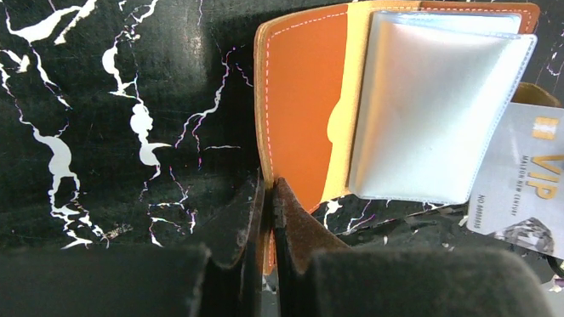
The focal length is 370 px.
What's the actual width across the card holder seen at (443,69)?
About 6.4 centimetres.
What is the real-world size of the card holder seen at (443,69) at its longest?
About 9.0 centimetres.
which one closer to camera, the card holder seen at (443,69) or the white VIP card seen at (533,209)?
The card holder.
